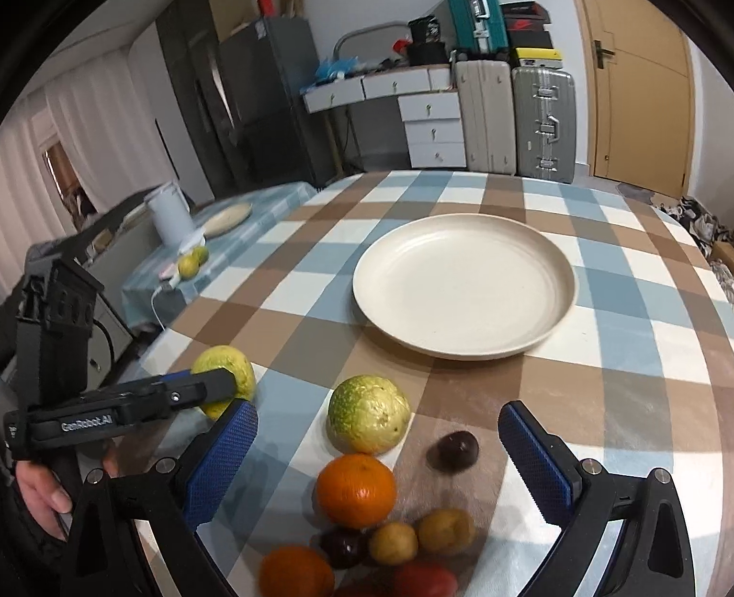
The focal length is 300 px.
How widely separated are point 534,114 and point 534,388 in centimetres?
164.0

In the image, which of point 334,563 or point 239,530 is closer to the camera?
point 334,563

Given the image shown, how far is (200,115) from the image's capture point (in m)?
1.988

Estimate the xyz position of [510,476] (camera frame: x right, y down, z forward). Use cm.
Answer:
(8.3, 10.1, 13.2)

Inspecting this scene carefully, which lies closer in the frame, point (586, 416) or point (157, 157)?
point (586, 416)

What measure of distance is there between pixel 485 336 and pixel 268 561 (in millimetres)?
207

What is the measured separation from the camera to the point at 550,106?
1073mm

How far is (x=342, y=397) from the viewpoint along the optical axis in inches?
6.04

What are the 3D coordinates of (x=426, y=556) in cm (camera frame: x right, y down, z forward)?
(3.1, 13.6, 10.9)

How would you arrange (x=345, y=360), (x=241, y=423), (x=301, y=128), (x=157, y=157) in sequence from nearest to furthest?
1. (x=241, y=423)
2. (x=345, y=360)
3. (x=301, y=128)
4. (x=157, y=157)

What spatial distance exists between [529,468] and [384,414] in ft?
0.268

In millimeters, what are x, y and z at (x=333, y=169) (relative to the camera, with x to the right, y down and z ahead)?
(-265, -1007, 2136)

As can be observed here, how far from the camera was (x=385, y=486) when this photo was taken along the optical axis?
122mm

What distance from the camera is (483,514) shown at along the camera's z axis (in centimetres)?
12.0

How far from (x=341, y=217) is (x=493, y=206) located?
0.749ft

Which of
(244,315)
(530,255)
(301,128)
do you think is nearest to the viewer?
(530,255)

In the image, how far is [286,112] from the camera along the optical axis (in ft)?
5.559

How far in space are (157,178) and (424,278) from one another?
3535 millimetres

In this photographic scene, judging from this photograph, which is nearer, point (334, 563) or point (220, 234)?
point (334, 563)

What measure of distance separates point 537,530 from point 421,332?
16.8 cm

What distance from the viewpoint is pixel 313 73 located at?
1.691m

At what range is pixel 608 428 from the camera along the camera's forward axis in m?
0.129

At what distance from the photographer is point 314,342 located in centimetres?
25.1
